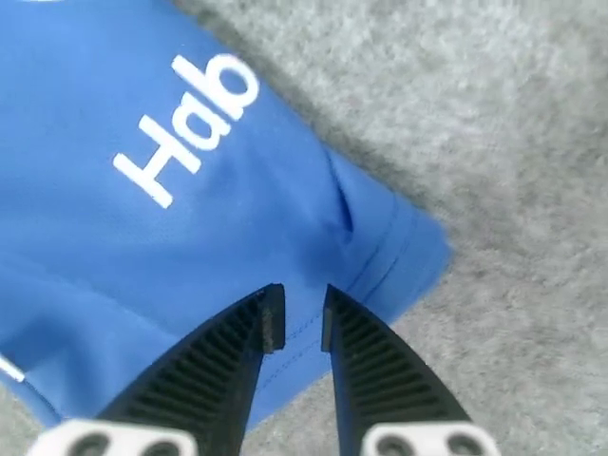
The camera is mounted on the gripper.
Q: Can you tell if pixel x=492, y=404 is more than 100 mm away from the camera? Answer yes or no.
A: yes
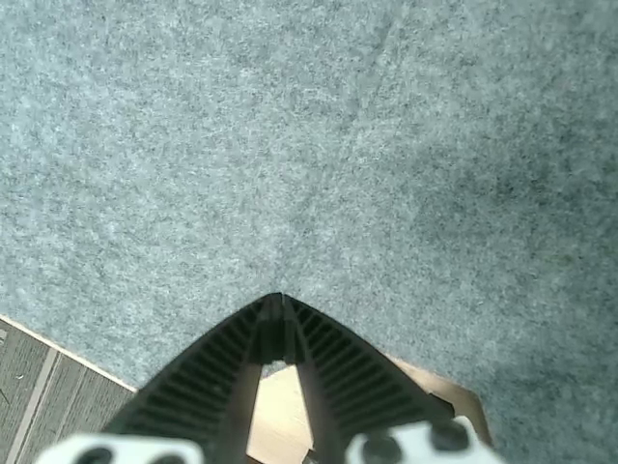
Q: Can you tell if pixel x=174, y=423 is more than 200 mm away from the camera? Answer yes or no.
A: no
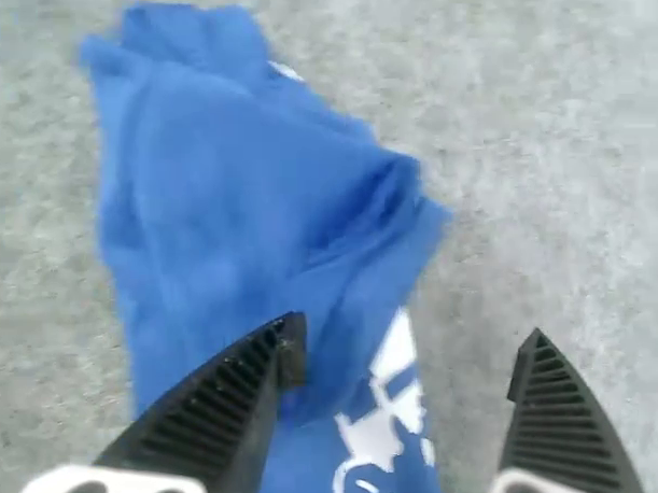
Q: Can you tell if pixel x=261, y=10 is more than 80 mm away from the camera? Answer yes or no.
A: yes
